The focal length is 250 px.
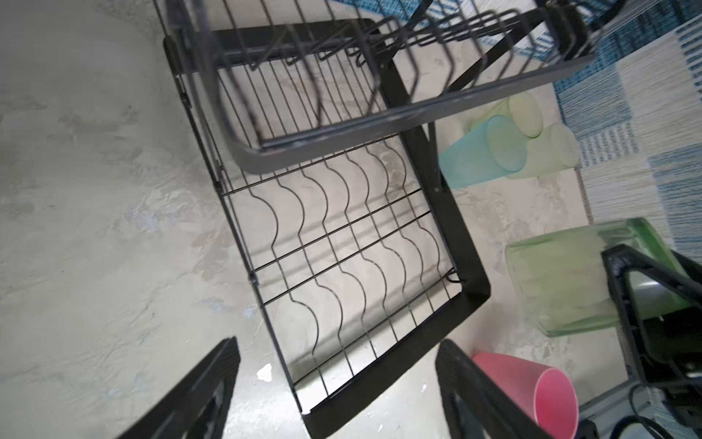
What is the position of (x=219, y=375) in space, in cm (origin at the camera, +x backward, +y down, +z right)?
(-7.9, 5.0, -3.8)

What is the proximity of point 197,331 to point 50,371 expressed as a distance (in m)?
0.122

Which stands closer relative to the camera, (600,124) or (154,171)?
(154,171)

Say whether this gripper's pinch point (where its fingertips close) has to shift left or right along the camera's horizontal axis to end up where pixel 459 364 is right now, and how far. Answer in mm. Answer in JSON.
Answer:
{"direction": "right", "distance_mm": 40}

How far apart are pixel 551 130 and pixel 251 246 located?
52.1cm

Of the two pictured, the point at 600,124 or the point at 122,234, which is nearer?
the point at 122,234

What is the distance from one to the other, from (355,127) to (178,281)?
278mm

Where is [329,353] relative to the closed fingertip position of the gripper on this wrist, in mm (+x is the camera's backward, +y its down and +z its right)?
(-213, 115, -9)

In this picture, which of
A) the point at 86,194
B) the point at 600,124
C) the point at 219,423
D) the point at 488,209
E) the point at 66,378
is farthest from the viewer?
the point at 600,124

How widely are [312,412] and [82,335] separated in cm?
24.4

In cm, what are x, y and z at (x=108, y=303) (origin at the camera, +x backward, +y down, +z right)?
(-25.2, 8.8, -23.4)

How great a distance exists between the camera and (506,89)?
5.55 inches

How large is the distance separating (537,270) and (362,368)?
0.218m

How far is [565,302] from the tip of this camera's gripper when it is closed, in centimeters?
21.4

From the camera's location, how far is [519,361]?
0.334 metres

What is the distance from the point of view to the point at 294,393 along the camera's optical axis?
0.288 meters

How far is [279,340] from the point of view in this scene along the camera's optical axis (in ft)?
0.975

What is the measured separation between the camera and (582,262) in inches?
7.46

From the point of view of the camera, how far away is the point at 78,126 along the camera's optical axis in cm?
27.0

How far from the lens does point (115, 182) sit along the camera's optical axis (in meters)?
0.273

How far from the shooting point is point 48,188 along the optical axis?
25.2 cm

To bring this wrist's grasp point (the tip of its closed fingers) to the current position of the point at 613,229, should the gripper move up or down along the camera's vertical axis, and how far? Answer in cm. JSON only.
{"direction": "up", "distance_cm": 3.8}

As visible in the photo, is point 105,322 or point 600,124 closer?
point 105,322

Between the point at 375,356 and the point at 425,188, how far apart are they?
0.766ft

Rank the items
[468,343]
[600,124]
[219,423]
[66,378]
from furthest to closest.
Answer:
[600,124]
[468,343]
[66,378]
[219,423]

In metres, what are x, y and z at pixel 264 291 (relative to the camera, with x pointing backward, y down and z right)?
(-0.301, 0.091, -0.088)

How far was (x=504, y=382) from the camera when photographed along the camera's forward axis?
323mm
